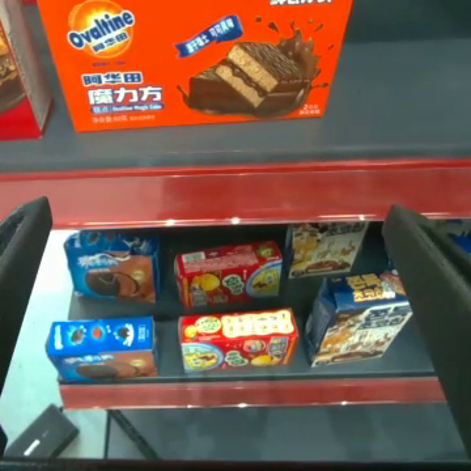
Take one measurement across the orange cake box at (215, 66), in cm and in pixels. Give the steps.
Actual size ≈ 15.8 cm
Endpoints: (56, 66), (335, 66)
Size in pixels = 335 − 56 = 279 px
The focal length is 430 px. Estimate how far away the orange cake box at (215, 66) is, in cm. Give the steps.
Depth = focal length × actual size / size in pixels = 430 × 15.8 / 279 = 24.4 cm
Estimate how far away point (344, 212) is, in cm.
27.0
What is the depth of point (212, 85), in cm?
25.0
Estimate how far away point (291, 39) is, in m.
0.229
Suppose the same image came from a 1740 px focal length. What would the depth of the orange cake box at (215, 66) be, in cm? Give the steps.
Depth = focal length × actual size / size in pixels = 1740 × 15.8 / 279 = 98.5 cm
